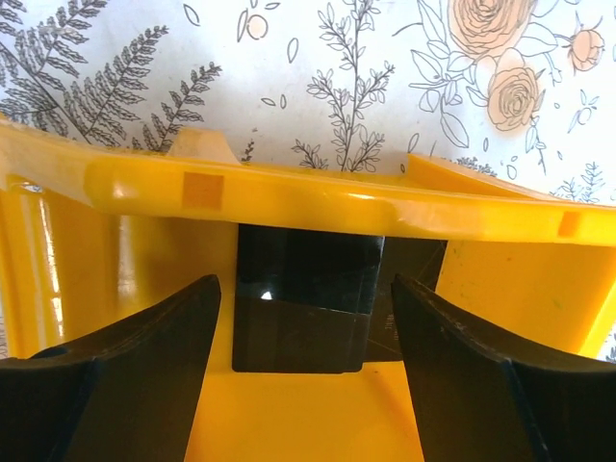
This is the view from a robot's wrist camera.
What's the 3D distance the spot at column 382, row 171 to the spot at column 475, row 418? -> Approx. 107 mm.
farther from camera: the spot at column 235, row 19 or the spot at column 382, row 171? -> The spot at column 382, row 171.
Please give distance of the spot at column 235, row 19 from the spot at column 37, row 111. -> Approx. 71 mm.
